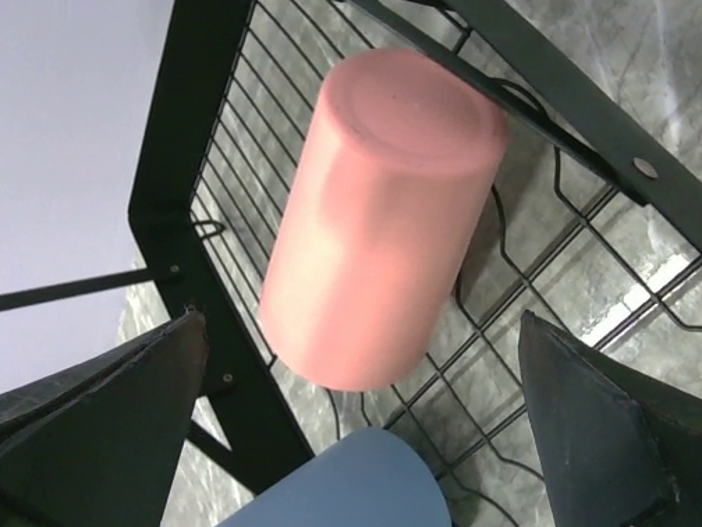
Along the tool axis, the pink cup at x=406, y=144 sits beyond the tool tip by 47 mm.
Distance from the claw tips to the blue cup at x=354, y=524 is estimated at 139 mm.
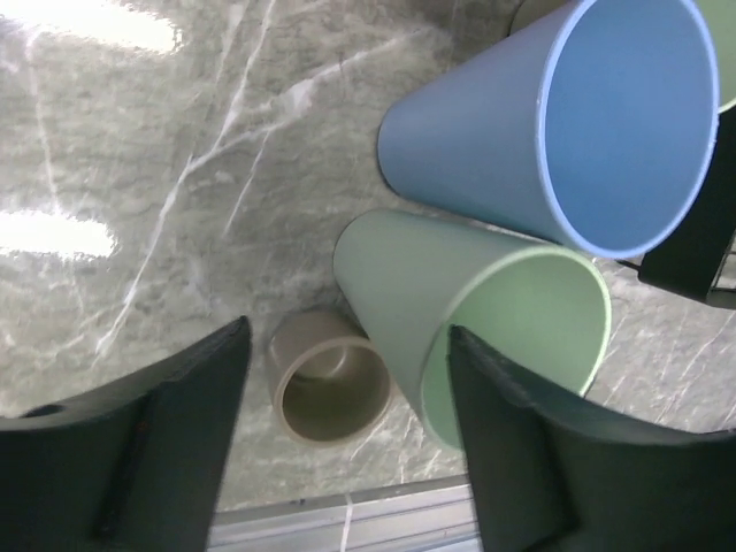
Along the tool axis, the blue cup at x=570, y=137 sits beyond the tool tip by 99 mm.
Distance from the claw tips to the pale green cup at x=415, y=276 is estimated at 35 mm.
